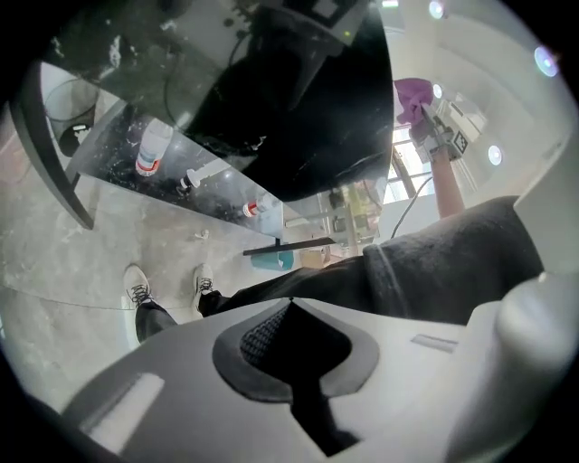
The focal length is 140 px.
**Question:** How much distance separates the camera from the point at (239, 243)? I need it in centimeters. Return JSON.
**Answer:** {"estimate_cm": 95.6}

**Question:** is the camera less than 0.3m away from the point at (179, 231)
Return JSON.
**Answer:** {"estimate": false}

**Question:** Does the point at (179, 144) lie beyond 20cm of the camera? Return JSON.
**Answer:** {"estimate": true}

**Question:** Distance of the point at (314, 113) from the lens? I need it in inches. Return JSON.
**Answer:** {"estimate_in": 2.9}

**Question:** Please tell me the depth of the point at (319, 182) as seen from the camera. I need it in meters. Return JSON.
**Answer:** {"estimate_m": 0.150}

